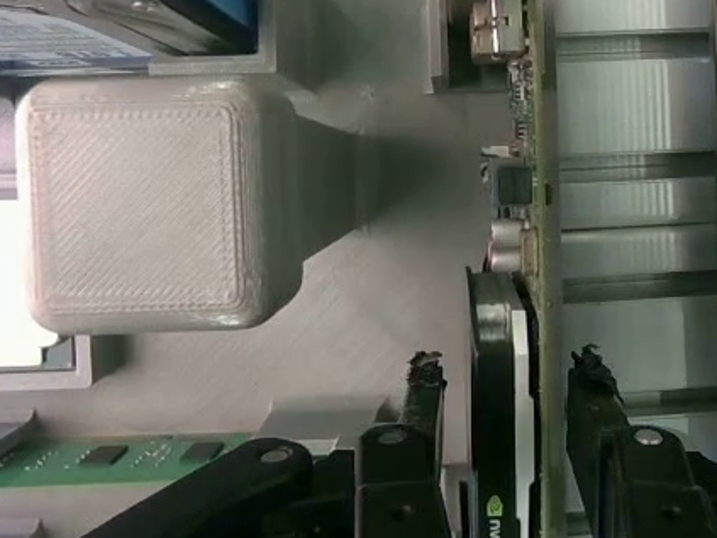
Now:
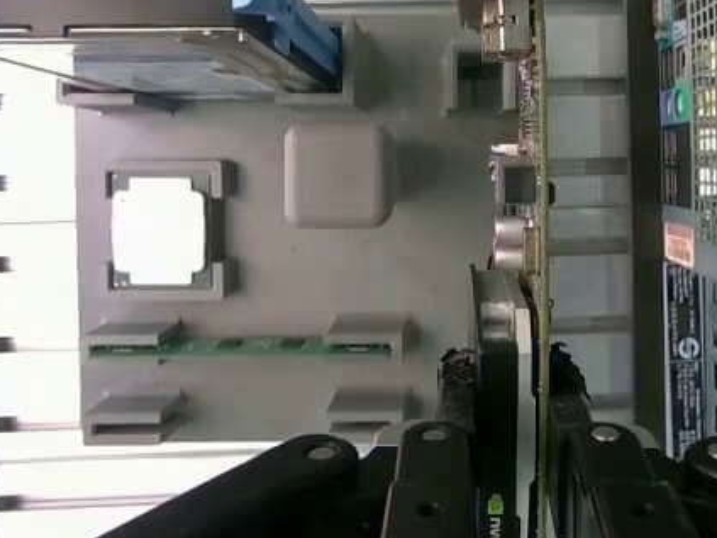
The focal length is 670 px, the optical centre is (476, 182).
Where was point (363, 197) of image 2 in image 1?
[211, 266]
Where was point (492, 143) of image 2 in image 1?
[507, 133]
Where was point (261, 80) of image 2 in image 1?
[100, 28]
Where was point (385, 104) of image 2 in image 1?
[339, 78]
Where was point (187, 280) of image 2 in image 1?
[34, 359]
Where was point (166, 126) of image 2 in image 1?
[5, 120]
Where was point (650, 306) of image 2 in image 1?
out of view
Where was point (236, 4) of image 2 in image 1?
out of view
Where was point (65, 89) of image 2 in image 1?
out of view
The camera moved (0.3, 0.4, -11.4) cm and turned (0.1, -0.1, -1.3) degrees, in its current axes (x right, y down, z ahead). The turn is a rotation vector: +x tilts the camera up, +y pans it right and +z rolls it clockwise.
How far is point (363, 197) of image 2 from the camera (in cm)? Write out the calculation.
In image 1: (211, 266)
Lens distortion: small
Corrected for the turn = (211, 266) rotated by (-0.1, 0.1, 1.3) degrees = (210, 261)
Shift in x = 210 − 363 = -153 px
Pixels from centre = 210 − 476 = -266 px
Depth = (focal length × move right − pixels from centre × move ahead) ÷ shift = (670 × 0.3 − (-266) × (-11.4)) ÷ (-153) = (201 − 3032.4) ÷ (-153) = -2831.4 ÷ (-153) = 18.5 cm
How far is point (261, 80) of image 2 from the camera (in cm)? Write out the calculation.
In image 1: (100, 28)
Lens distortion: small
Corrected for the turn = (100, 28) rotated by (-0.1, 0.1, 1.3) degrees = (105, 21)
Shift in x = 105 − 261 = -156 px
Pixels from centre = 105 − 476 = -371 px
Depth = (focal length × move right − pixels from centre × move ahead) ÷ shift = (670 × 0.3 − (-371) × (-11.4)) ÷ (-156) = (201 − 4229.4) ÷ (-156) = -4028.4 ÷ (-156) = 25.8 cm
